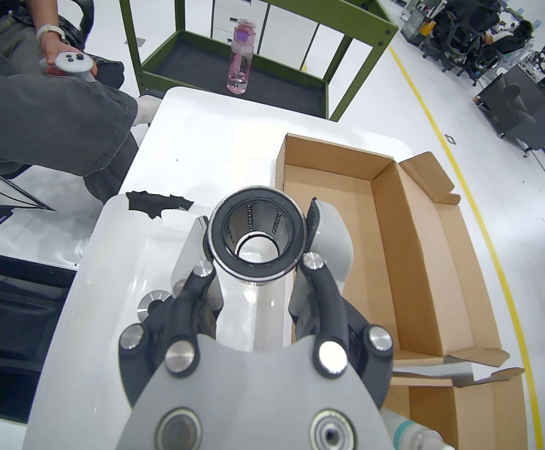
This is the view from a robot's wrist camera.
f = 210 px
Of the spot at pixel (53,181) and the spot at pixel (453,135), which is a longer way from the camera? The spot at pixel (453,135)
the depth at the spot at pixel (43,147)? About 36 cm
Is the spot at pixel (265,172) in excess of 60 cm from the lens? No
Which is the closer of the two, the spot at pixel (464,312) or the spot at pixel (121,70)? The spot at pixel (464,312)
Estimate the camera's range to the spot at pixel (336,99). About 169 cm
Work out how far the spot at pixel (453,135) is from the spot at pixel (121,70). About 272 cm
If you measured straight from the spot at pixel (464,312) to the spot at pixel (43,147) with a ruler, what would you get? About 86 cm
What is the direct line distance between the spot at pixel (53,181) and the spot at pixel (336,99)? About 195 cm
